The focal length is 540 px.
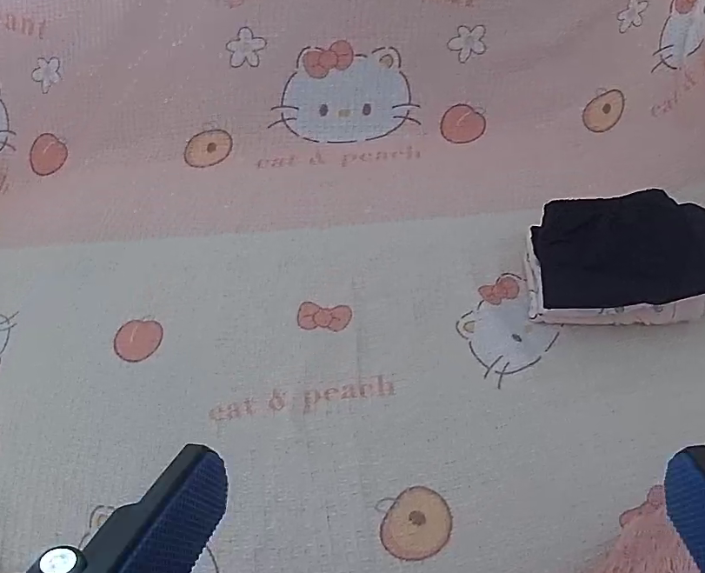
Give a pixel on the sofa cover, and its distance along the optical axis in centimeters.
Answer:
(357, 287), 54.1 centimeters

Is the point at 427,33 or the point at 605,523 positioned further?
the point at 427,33

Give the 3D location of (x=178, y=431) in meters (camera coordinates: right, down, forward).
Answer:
(-0.151, 0.120, 0.428)

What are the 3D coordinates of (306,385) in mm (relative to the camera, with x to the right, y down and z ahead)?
(-41, 85, 459)

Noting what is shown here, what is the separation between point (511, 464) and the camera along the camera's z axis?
39.4cm

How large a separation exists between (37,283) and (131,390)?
227mm

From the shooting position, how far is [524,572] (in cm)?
33.1

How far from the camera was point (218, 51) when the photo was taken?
0.669 metres

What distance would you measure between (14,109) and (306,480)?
70.4 centimetres

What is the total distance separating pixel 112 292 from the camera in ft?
1.797

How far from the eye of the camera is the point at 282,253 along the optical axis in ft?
1.906

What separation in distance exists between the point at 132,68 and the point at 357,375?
21.24 inches

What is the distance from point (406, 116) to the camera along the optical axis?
0.727 metres

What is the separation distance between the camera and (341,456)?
1.340 ft

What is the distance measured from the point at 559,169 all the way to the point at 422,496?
492 millimetres

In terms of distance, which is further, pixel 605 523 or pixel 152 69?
pixel 152 69

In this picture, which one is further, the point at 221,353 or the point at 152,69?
the point at 152,69

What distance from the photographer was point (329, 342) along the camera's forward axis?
492 millimetres
